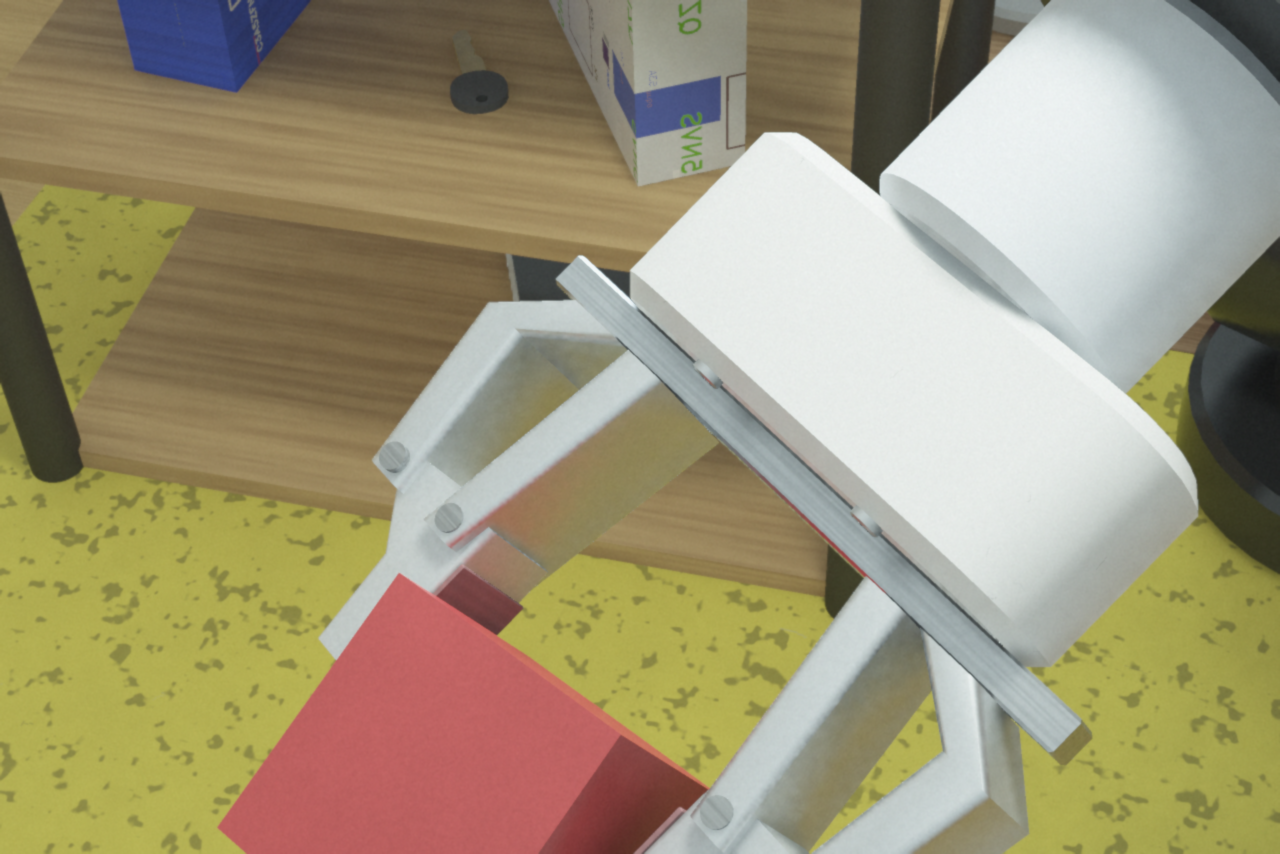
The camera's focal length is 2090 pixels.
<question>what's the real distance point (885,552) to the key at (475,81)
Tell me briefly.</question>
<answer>Roughly 44 cm in a straight line.</answer>
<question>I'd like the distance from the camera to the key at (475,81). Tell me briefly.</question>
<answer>69 cm from the camera.</answer>
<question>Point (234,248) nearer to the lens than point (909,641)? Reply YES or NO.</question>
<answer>NO.</answer>
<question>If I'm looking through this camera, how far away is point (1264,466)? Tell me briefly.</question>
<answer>It's about 73 cm away.</answer>
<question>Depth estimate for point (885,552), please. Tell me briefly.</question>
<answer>29 cm.</answer>
